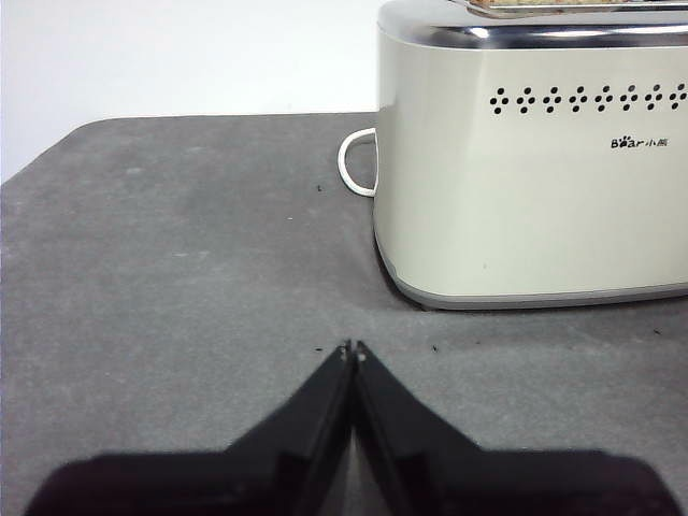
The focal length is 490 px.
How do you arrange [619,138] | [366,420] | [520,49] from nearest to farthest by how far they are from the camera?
[366,420], [520,49], [619,138]

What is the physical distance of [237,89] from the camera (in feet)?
2.347

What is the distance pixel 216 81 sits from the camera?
70.6cm

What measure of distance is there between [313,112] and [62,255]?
443 millimetres

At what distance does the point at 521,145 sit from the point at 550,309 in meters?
0.131

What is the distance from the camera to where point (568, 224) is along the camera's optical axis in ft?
0.943

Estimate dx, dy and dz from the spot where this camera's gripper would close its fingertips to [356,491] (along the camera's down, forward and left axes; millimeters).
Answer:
(83, 98, -2)

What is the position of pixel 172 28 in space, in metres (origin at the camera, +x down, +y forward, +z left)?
(-0.313, 0.666, 0.244)

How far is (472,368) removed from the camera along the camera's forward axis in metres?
0.292

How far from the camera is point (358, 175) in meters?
0.532

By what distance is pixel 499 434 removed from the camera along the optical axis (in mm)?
253

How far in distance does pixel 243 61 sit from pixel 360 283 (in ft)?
1.555

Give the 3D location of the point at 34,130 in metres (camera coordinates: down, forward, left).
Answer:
(-0.186, 0.712, 0.461)

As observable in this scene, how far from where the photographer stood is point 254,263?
0.389 metres

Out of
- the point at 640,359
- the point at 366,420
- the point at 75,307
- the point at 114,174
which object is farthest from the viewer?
the point at 114,174

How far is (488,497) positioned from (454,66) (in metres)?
0.226

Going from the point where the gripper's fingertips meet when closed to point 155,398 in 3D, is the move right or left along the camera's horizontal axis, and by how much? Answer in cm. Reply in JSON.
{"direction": "left", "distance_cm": 11.1}

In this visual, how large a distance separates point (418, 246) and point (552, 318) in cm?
10.5

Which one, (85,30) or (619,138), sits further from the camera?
(85,30)

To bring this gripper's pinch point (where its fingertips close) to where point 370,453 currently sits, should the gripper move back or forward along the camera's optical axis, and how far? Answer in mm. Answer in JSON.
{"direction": "back", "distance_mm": 36}

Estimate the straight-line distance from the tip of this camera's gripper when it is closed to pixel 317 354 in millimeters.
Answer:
175

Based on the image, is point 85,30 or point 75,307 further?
point 85,30

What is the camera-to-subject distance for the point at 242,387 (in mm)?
281

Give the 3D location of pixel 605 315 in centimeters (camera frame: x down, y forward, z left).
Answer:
(3.8, 33.1, -17.1)

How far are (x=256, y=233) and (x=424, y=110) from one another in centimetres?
21.5

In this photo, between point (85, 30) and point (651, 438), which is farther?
point (85, 30)

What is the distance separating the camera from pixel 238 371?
0.957ft
